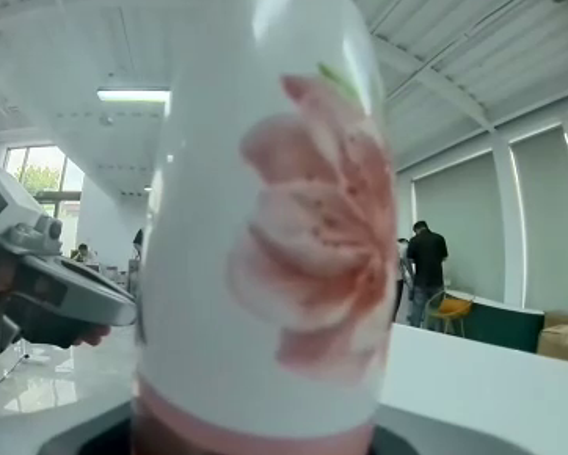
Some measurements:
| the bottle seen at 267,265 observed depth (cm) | 9.7 |
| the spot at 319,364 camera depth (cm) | 9.3 |
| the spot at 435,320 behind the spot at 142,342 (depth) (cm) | 248.0 |
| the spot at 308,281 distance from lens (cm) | 10.0 |
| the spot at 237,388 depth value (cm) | 8.4 |
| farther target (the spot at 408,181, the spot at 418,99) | spot at 408,181 |
